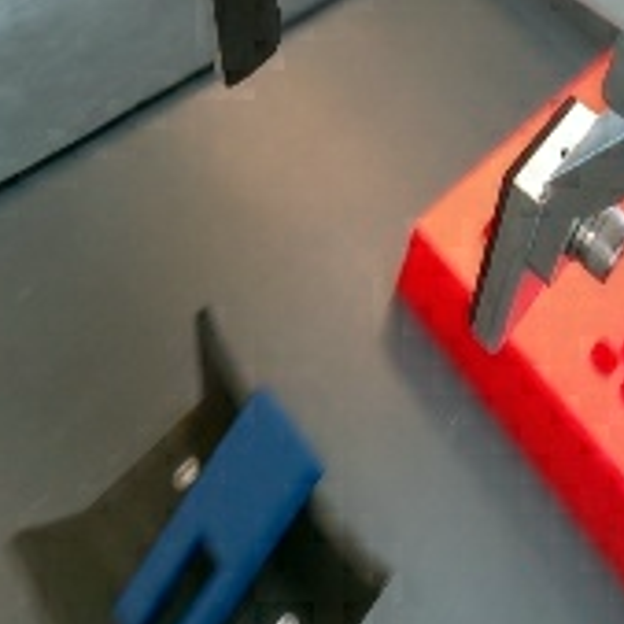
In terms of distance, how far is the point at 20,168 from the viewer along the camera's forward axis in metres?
0.367

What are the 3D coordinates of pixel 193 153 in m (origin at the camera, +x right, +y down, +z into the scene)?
(-0.081, -0.083, 0.399)

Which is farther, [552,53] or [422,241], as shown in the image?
[552,53]

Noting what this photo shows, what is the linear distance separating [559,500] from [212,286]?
0.737ft

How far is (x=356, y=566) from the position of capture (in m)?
0.234

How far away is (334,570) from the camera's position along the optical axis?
257 mm

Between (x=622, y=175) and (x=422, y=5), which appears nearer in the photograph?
(x=622, y=175)

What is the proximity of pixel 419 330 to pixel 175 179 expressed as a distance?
178 mm

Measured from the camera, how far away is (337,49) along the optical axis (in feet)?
1.515

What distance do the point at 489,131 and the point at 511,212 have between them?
1.204ft

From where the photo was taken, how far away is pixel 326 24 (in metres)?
0.473

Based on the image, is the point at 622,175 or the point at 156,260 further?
the point at 156,260

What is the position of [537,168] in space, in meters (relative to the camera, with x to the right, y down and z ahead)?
(0.040, -0.019, 0.101)

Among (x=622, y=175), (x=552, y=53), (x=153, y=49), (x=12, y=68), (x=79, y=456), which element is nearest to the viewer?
(x=622, y=175)

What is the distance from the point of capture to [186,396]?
326mm

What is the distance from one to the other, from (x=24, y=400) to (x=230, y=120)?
19.7 cm

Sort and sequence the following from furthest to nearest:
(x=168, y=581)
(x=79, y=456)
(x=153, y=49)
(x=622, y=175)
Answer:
(x=153, y=49)
(x=79, y=456)
(x=168, y=581)
(x=622, y=175)

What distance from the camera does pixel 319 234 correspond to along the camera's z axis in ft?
1.257

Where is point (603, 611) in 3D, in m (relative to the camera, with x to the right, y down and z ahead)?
(0.155, 0.119, 0.304)

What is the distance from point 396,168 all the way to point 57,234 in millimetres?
231

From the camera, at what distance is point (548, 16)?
1.694 ft

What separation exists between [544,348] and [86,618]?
0.242m

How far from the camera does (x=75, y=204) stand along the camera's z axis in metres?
0.370
